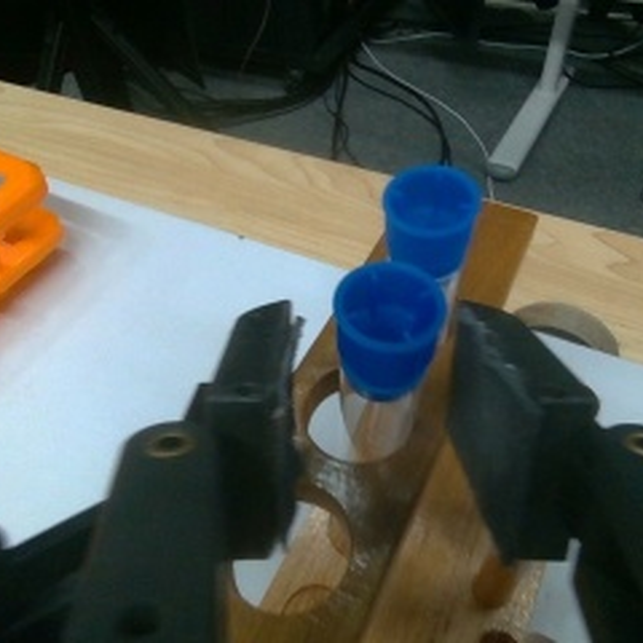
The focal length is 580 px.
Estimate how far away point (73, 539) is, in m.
0.067
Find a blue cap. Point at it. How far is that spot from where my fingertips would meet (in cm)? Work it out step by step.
Where the fingertips would meet: pixel (361, 354), depth ≈ 11.2 cm
Blue cap: pixel (389, 304), depth ≈ 7.4 cm
Ahead = object depth − fingertip depth = 7.4 − 11.2 = -3.8 cm
Right of the fingertips ≈ 0.1 cm
Down from the fingertips ≈ -0.9 cm
Total distance = √(ahead² + right² + down²) = √((-3.8)² + 0.1² + (-0.9)²) = 3.9 cm
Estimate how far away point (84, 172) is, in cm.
36.5
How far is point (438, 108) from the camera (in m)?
1.515
